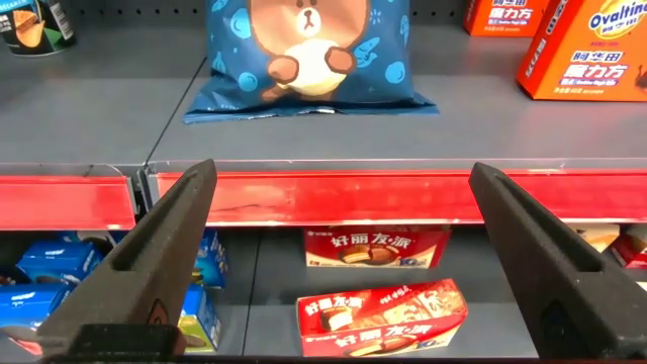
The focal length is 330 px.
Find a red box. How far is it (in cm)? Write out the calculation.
Pixel: (384, 309)
Edge pixels: (299, 332), (467, 310)
Apparent size = √((467 - 299)² + (332 - 310)²) = 169 px
Real size ≈ 24.9 cm
Distance from the camera = focal length × real size / apparent size = 330 × 24.9 / 169 = 48.6 cm
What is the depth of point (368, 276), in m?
0.631
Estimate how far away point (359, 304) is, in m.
0.484
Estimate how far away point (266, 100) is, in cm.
26.9
